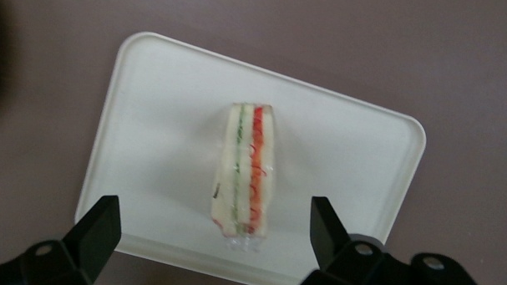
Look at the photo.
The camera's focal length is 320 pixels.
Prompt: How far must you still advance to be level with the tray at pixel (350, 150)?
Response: 8.9 inches along the approach axis.

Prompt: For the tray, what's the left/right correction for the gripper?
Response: Around 5.8 inches right.

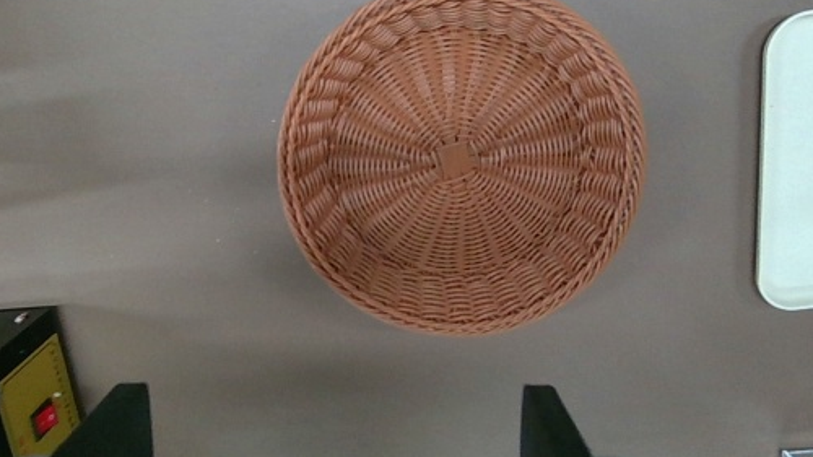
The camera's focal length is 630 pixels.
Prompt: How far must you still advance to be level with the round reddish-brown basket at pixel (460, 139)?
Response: 15.1 inches along the approach axis.

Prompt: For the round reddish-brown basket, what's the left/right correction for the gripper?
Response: Around 3.0 inches right.

